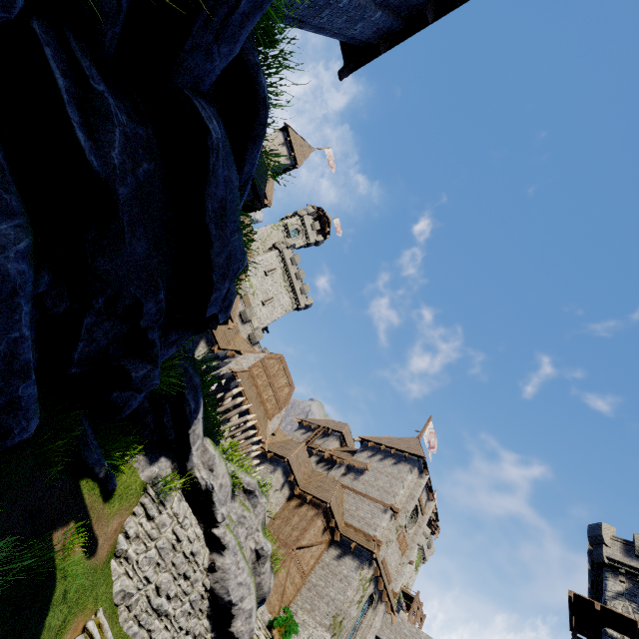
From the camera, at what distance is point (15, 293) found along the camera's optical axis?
279 centimetres

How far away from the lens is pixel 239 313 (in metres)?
38.1

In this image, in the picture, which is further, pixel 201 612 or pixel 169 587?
pixel 201 612

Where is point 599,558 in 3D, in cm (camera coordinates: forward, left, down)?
(2519, -2208, 1885)

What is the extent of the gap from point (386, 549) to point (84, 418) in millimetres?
24398

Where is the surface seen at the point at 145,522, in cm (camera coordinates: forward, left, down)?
(857, 467, 545)

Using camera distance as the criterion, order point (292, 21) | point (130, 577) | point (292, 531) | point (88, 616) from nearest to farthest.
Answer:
point (88, 616) → point (292, 21) → point (130, 577) → point (292, 531)

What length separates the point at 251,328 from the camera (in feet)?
129

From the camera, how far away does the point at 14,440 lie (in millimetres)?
4289

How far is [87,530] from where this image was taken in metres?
6.96

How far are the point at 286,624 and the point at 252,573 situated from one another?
10.0 meters

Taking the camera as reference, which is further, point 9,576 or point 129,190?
point 9,576

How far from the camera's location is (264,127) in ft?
13.5

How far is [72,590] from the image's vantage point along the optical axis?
237 inches

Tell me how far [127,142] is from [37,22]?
0.92 meters

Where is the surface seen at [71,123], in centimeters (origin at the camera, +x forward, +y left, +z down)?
(262, 203, -161)

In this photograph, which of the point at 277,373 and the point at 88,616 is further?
the point at 277,373

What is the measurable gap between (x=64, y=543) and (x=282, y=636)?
56.7 ft

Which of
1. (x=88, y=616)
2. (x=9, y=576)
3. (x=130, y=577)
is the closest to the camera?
(x=9, y=576)

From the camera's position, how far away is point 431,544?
61500mm

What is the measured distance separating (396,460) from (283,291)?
99.9 ft

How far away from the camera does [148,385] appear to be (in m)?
5.37

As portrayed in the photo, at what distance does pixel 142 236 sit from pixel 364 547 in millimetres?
25502
